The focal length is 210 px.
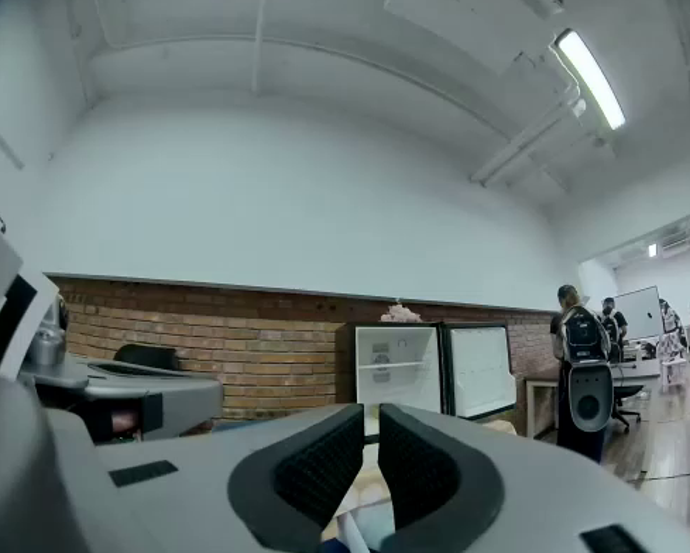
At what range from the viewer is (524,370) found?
1.57 meters

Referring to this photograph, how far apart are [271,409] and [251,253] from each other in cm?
86.4

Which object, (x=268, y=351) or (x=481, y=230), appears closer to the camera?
(x=268, y=351)

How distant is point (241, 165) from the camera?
1300 millimetres

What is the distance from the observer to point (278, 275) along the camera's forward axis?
3.755 feet

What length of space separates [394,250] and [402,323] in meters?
0.64

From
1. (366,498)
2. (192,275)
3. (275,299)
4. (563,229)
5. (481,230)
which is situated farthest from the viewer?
(563,229)

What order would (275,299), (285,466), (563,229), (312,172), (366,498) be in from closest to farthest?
(285,466)
(366,498)
(275,299)
(312,172)
(563,229)

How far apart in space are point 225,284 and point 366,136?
5.306 ft

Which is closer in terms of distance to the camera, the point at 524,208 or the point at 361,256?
the point at 361,256

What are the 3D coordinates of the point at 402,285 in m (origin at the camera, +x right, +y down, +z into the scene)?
(0.369, 0.055, 1.326)

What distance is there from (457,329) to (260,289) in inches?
40.30

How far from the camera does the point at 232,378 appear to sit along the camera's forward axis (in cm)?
102.3

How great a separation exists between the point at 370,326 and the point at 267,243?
74.6 cm

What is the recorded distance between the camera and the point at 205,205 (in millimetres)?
1157

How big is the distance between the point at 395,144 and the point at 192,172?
5.334ft

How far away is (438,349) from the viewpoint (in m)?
0.89

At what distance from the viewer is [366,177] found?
1.54 m

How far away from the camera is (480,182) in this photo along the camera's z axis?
2.01m

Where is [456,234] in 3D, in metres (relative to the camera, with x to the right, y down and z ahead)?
(0.916, -0.365, 1.626)

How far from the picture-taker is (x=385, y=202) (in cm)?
151.1

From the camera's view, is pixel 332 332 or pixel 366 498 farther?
pixel 332 332

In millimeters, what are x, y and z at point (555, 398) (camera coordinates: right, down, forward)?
(2582, 1459, 1623)
